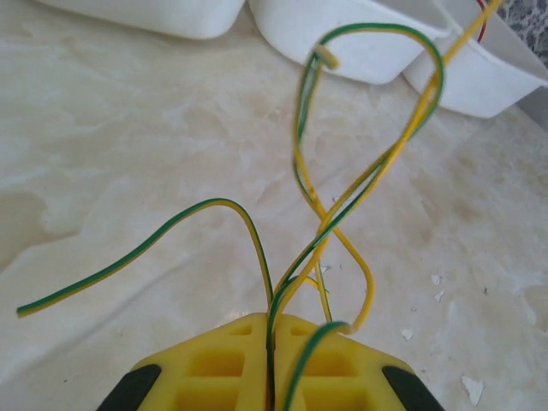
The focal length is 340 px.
From the viewpoint of this photo, the surface at (x=299, y=304) is 14.7cm away.
Looking at the surface at (x=304, y=289) and the surface at (x=228, y=360), what sits nearer the lens is the surface at (x=228, y=360).
From the viewpoint of this photo, the surface at (x=122, y=187) is 14.1cm away.
Of the surface at (x=531, y=246) and the surface at (x=161, y=226), the one nearer the lens is the surface at (x=161, y=226).
